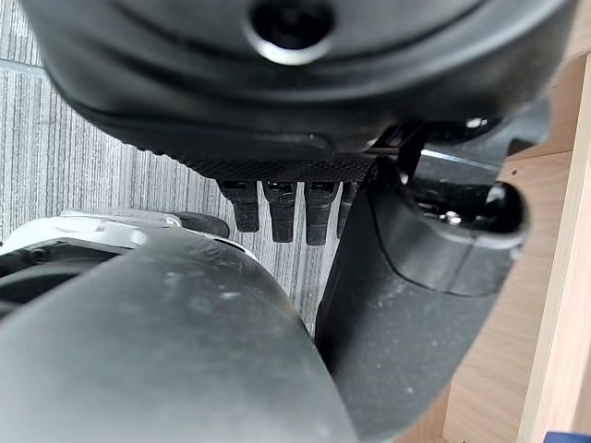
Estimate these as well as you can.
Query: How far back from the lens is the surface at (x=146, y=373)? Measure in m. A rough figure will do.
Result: 0.07
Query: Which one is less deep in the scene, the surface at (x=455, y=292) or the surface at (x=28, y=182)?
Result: surface at (x=455, y=292)
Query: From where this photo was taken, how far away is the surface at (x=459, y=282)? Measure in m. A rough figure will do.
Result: 0.07
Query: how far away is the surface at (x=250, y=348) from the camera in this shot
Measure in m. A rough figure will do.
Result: 0.08
